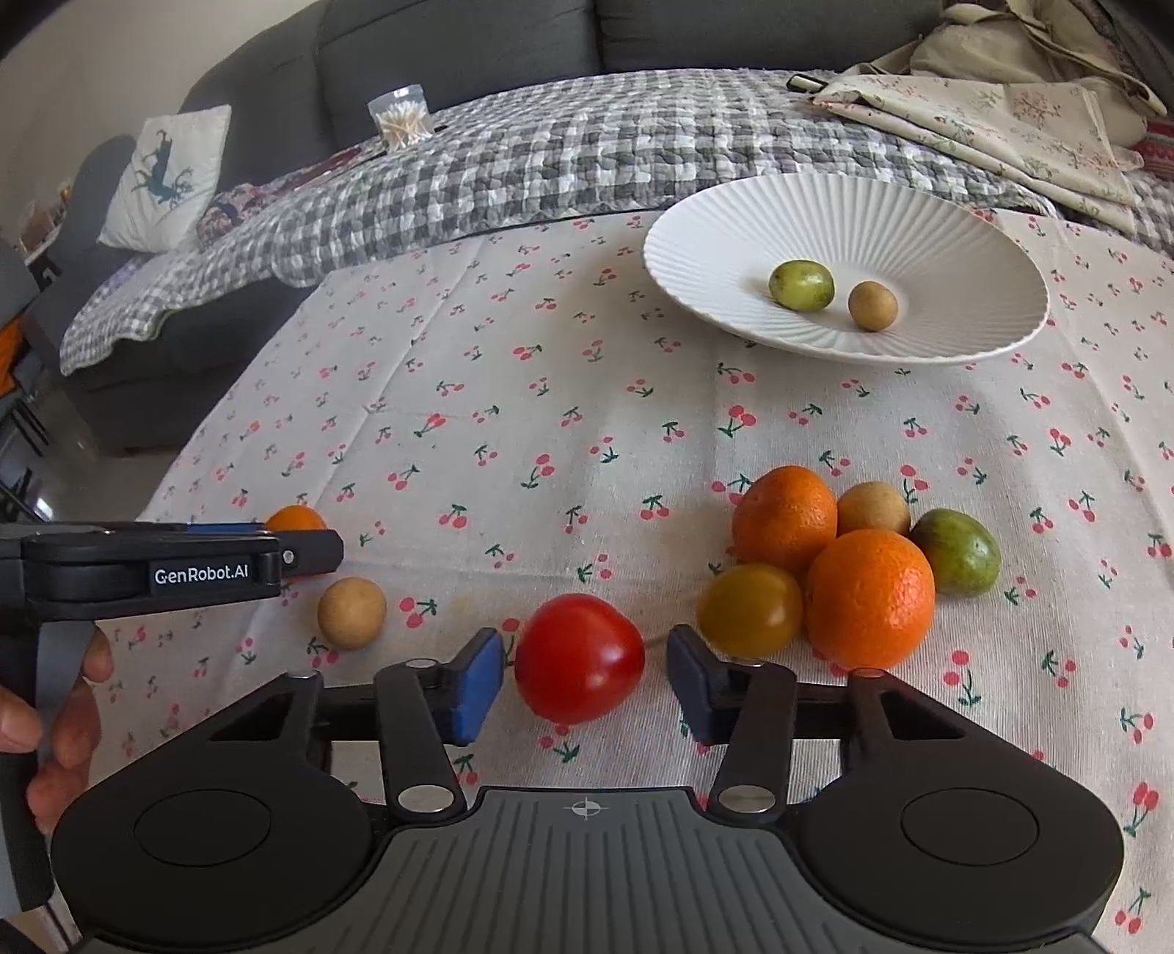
Once the picture is given a quarter turn to the right, is the yellow-green tomato seen at (749, 609) positioned lower or higher than the loose brown fruit seen at (352, 613)? -> lower
If you packed items into a bag while scanning the picture left to right, would the small brown fruit seen at (872, 307) go in after the loose brown fruit seen at (352, 613)? -> yes
Would a person facing the camera see the red tomato seen at (579, 657) to the left of the green fruit seen at (801, 285)? -> no
If you reflected this image in a mirror held along its side edge, would the reflection show the red tomato seen at (579, 657) to the right or left of the green fruit seen at (801, 285)? -> right
To centre the small brown fruit seen at (872, 307) in the shot, which way should the camera pan, left or right? -> right
Cutting a taut straight cable from the camera to each object, which object, the green fruit seen at (801, 285) or the red tomato seen at (579, 657), gets the longer cable? -> the green fruit
